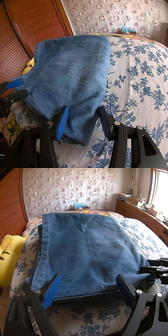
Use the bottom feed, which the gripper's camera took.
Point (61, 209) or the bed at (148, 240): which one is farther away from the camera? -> point (61, 209)
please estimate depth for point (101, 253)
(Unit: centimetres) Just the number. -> 16.7
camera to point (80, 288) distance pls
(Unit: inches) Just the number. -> 4.5
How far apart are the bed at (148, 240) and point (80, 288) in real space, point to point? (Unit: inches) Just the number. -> 14.5
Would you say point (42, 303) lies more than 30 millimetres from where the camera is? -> yes
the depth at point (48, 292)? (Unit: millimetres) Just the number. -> 70
